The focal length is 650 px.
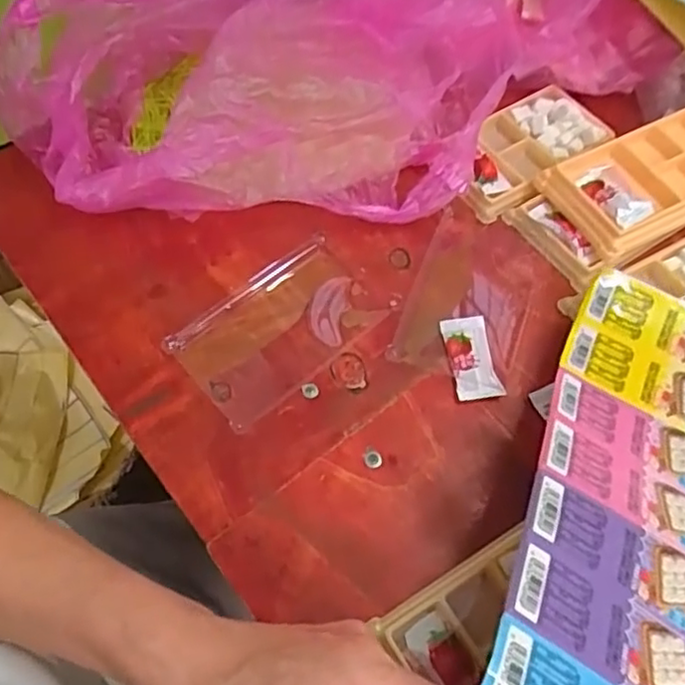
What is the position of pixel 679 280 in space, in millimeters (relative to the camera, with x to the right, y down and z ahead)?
(228, -42, 467)

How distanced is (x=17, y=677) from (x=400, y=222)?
366 millimetres

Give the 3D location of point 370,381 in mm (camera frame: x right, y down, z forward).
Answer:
(17, 25, 418)

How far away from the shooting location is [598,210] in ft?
1.525

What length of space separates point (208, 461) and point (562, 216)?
1.006 feet

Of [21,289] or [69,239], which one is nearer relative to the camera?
[69,239]

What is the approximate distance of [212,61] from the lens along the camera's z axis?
43.4 centimetres

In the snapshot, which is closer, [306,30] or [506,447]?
[506,447]

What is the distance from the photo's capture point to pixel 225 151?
43.2cm

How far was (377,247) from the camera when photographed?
0.475 m

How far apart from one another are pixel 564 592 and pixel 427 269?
23.4 cm

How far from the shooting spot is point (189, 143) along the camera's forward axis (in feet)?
1.386

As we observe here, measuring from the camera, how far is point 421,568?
365 mm

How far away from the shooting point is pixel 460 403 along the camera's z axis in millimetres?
413

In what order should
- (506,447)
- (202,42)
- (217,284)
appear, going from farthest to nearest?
(202,42) → (217,284) → (506,447)

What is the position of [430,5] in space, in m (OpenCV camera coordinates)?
(0.061, -0.238, 0.461)

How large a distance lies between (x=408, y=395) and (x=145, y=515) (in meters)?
0.277

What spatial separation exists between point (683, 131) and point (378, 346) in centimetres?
29.5

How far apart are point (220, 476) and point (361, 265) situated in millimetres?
184

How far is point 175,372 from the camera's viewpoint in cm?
40.8

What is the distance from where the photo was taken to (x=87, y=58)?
41.7cm

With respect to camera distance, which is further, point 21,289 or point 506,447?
point 21,289

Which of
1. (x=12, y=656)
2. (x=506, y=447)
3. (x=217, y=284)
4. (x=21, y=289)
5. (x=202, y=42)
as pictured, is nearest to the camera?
(x=12, y=656)
